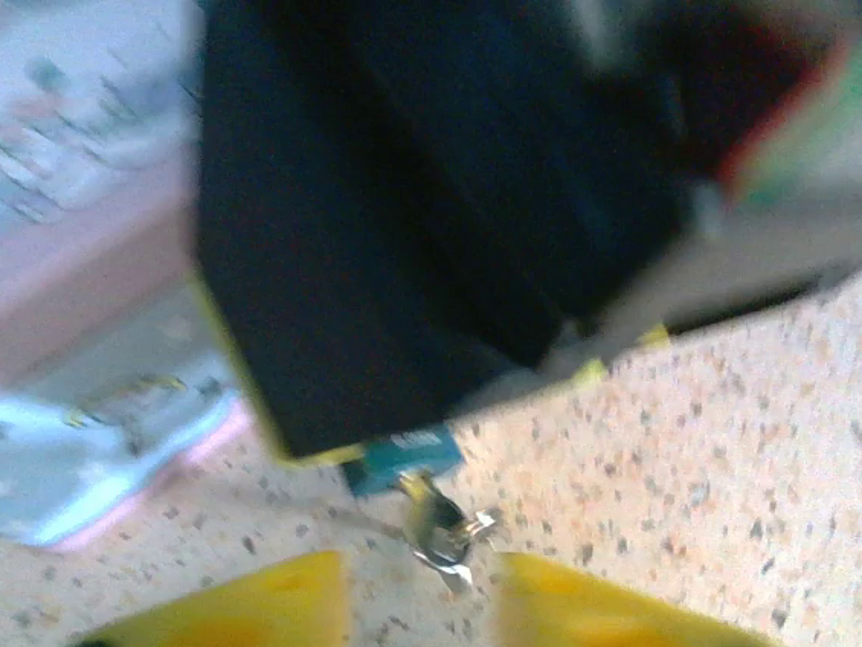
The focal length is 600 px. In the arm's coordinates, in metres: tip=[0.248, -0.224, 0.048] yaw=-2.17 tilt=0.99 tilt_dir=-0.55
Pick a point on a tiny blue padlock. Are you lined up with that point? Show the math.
Tiny blue padlock: at (400, 452)
Where the gripper would land if lowered vertically: (435, 616)
Error right in the image ≈ -0.004 m
Error up in the image ≈ 0.022 m
Image right, in the arm's axes = (cos(yaw), sin(yaw)) = (cos(-2.17), sin(-2.17)) = (-0.564, -0.826)
Image up, in the arm's axes = (-sin(yaw), cos(yaw)) = (0.826, -0.564)
Move = error right * image right + error up * image up = -0.004 * (-0.564, -0.826) + 0.022 * (0.826, -0.564) = (0.020, -0.009) m
Target = tip + move = (0.248, -0.224) + (0.020, -0.009) = (0.268, -0.233) m
Length of the move = sqrt(0.020^2 + (-0.009)^2) = 0.022 m
Lined up (within 0.02 m)? 0.022 >= 0.02, so no
